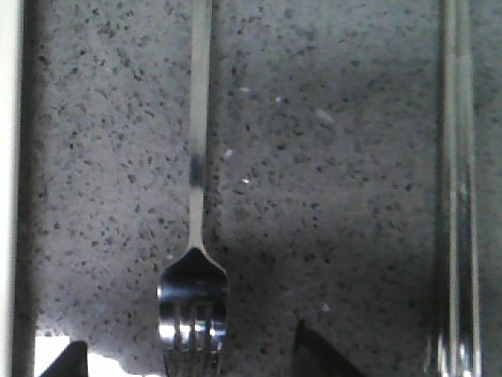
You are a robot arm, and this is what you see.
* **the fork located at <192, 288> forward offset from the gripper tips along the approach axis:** 0.066 meters.
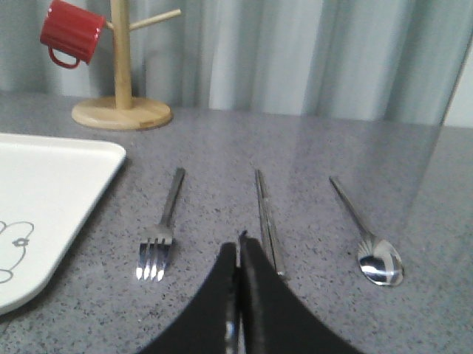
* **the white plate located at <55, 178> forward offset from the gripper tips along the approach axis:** 0.250 meters.
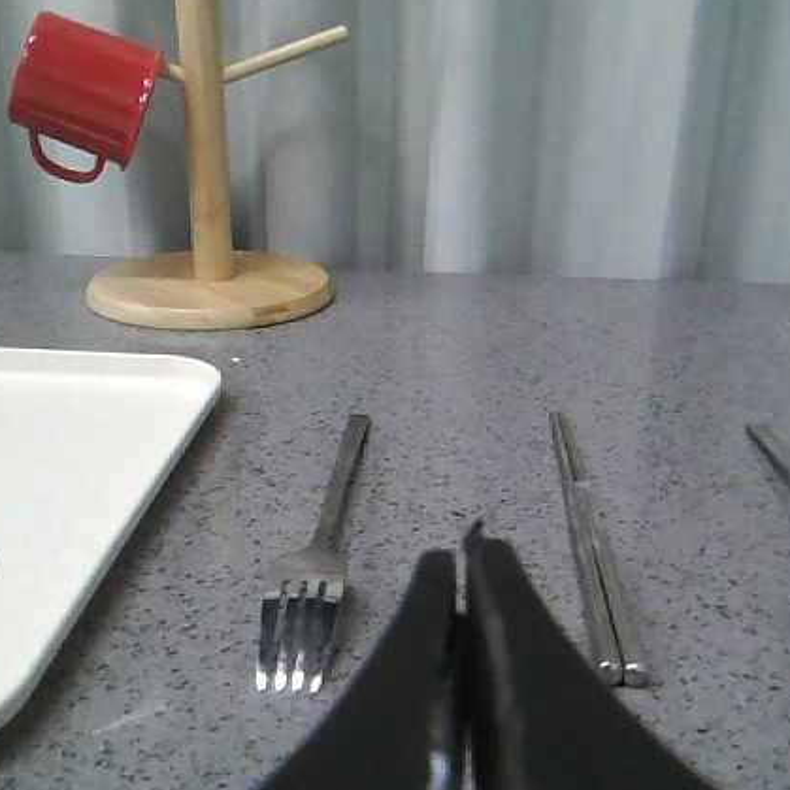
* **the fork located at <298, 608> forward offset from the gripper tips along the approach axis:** 0.140 meters.
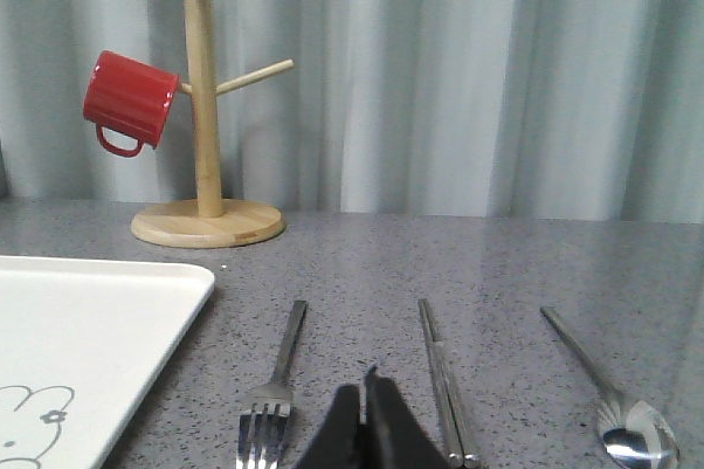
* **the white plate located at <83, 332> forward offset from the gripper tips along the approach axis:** 0.230 meters.
